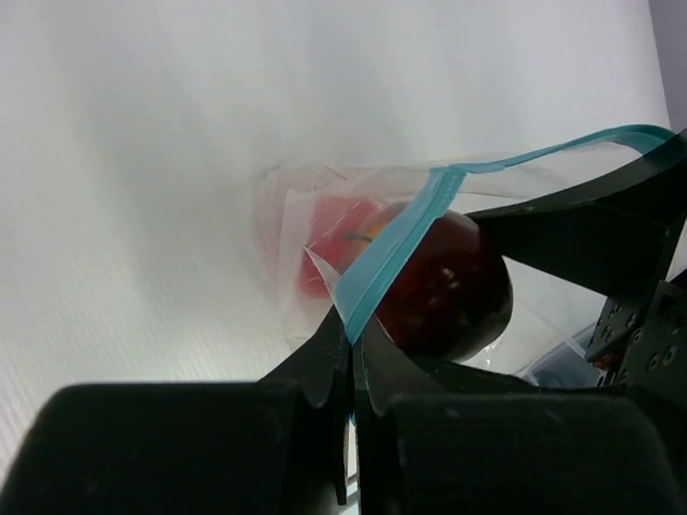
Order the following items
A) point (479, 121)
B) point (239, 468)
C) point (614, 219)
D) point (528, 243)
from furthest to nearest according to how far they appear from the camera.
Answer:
point (479, 121)
point (528, 243)
point (614, 219)
point (239, 468)

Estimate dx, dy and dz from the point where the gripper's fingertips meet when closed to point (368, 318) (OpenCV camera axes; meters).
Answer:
(0.005, -0.002, -0.032)

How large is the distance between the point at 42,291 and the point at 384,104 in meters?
0.29

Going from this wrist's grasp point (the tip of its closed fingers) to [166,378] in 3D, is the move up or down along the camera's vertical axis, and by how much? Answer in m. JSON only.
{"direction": "down", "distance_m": 0.068}

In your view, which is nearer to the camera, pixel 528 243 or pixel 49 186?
pixel 528 243

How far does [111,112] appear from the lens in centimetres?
28.2

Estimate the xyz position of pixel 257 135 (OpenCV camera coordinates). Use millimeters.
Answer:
(-71, -94, 322)

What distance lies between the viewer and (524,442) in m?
0.03

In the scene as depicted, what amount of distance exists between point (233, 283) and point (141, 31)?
0.617 feet

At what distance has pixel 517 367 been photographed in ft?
1.45

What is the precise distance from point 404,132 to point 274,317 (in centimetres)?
19.7

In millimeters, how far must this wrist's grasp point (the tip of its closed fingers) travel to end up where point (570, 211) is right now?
100

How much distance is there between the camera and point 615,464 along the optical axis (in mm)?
30

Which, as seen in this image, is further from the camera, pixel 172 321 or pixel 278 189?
pixel 278 189

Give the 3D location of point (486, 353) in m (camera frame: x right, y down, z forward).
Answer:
(0.140, 0.097, 0.425)

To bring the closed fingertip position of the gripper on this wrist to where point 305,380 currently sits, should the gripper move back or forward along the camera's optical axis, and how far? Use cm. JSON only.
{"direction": "back", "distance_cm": 6.9}

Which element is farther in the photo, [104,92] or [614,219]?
[104,92]

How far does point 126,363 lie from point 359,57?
30.1cm

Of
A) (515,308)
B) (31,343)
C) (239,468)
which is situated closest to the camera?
(239,468)

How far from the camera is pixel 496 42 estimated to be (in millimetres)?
414

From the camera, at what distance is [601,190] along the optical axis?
6.47 inches

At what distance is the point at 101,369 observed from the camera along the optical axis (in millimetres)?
285

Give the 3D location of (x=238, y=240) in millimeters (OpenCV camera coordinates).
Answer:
(-84, -13, 320)

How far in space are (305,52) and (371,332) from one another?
0.29 meters

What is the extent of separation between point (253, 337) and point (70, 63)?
22.5 cm

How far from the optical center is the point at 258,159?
323mm

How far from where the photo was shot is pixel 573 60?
460 millimetres
